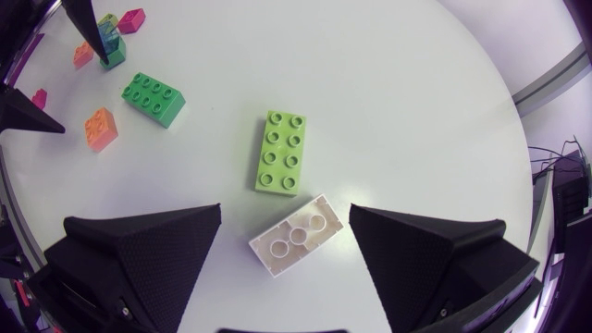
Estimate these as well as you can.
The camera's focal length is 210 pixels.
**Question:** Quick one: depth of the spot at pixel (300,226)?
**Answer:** 14 centimeters.

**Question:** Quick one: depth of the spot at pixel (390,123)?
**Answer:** 20 centimeters.

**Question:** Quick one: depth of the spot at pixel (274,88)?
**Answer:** 19 centimeters.

